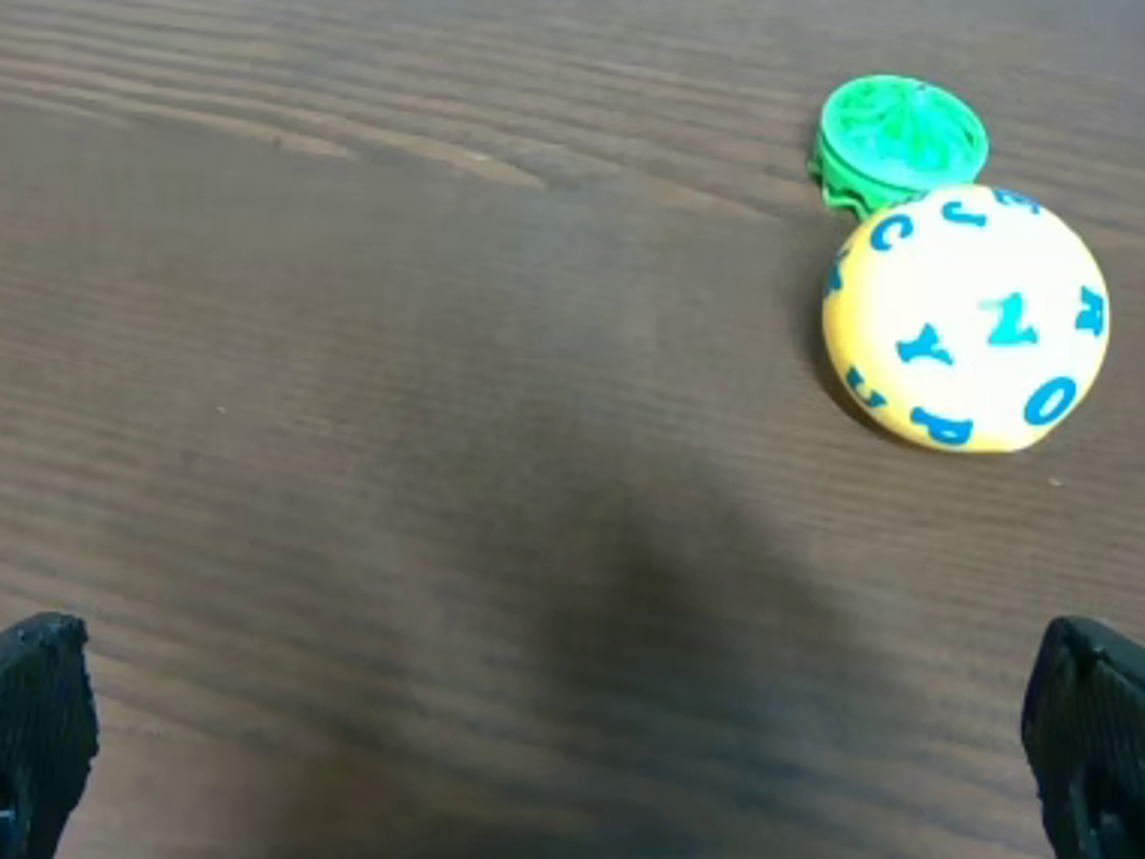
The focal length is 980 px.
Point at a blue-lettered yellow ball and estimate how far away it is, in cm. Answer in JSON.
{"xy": [965, 305], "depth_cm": 21.5}
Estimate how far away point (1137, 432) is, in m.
0.265
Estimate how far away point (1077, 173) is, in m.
0.333
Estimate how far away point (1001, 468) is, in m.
0.255
